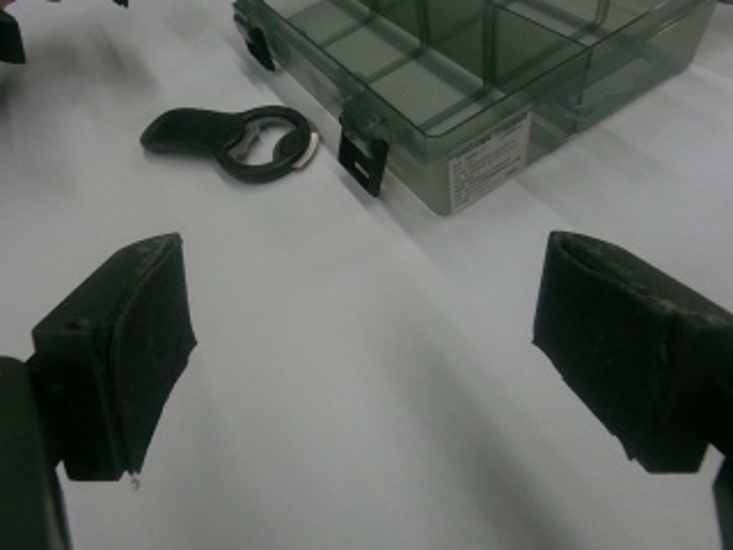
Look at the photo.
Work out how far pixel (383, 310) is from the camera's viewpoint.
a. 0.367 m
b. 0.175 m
b
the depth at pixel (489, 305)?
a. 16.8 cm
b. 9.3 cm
a
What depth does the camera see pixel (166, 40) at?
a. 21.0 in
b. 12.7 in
b
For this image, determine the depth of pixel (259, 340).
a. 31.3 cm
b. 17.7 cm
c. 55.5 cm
b
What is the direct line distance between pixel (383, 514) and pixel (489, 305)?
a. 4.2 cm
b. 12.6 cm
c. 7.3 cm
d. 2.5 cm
c
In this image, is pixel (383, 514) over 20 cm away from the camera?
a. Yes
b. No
b
